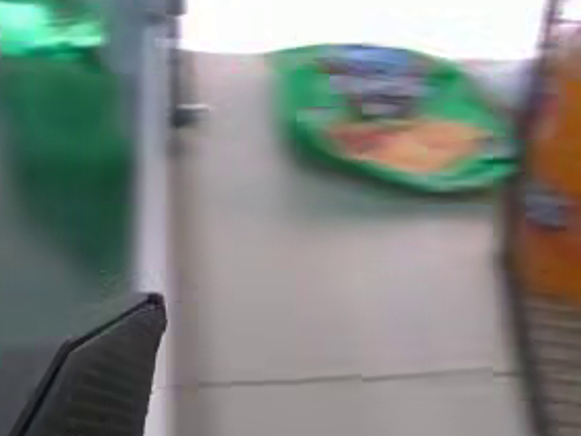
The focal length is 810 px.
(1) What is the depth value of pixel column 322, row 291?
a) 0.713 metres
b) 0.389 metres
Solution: b) 0.389 metres
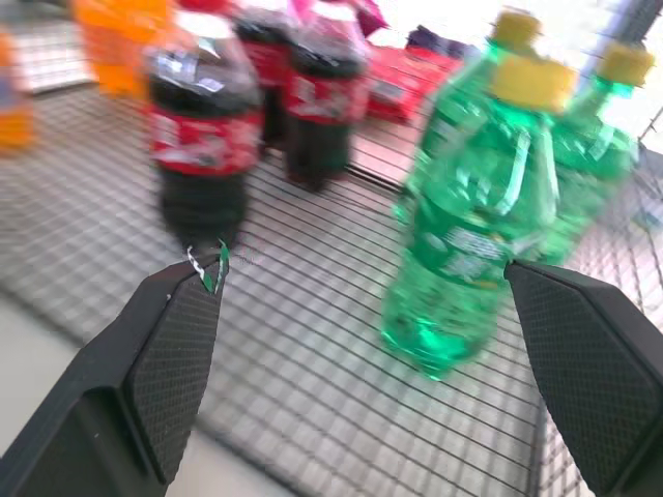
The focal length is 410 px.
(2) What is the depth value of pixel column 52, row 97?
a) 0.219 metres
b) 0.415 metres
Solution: b) 0.415 metres
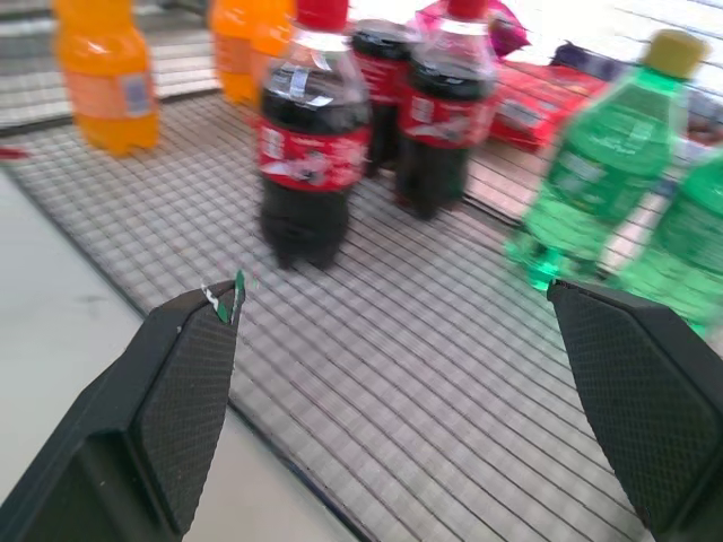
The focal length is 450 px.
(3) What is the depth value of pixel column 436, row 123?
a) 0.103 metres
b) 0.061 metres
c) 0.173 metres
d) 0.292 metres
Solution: d) 0.292 metres
